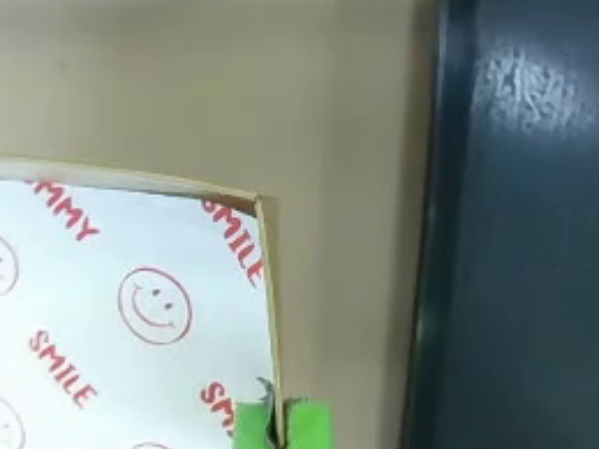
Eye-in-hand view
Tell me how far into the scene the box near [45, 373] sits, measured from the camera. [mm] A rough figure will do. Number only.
150
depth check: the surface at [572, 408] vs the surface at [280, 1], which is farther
surface at [572, 408]
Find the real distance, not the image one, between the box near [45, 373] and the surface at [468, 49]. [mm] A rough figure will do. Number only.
217
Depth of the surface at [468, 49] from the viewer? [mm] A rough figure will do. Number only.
311
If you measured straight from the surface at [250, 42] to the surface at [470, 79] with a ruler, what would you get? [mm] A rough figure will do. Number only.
86
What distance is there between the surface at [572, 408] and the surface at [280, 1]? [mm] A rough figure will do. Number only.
217
